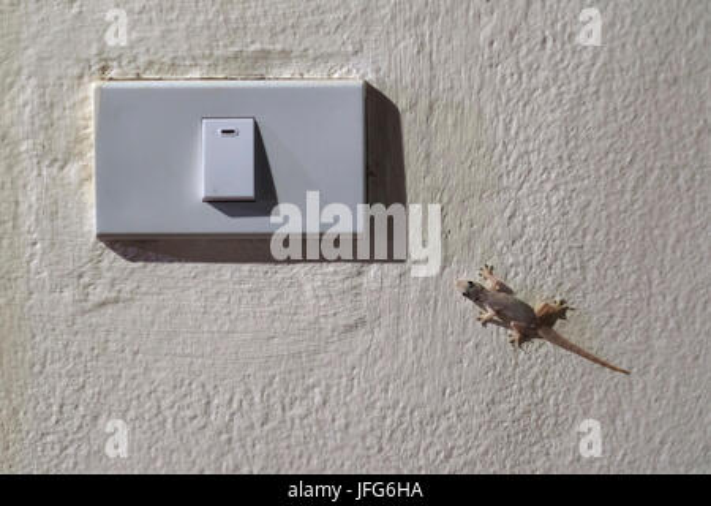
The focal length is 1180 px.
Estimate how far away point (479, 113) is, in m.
0.522
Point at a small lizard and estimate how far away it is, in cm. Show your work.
Position in the image: (522, 315)
Endpoints: (458, 280), (628, 373)
Apparent span = √((628 − 458)² + (373 − 280)²) = 194 px
Physical span ≈ 8.6 cm
Distance from the camera = focal length × physical span / apparent span = 1180 × 8.6 / 194 = 52.3 cm
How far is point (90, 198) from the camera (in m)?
0.521
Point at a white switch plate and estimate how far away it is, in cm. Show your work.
Position in the image: (174, 149)
Endpoints: (95, 165), (364, 143)
Apparent span = √((364 − 95)² + (165 − 143)²) = 270 px
Physical span ≈ 11.7 cm
Distance from the camera = focal length × physical span / apparent span = 1180 × 11.7 / 270 = 51.1 cm
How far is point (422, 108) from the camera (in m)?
0.522
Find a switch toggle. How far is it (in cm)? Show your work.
Position in the image: (228, 160)
Endpoints: (228, 119), (228, 200)
Apparent span = 200 − 119 = 81 px
Physical span ≈ 3.5 cm
Distance from the camera = focal length × physical span / apparent span = 1180 × 3.5 / 81 = 51.0 cm
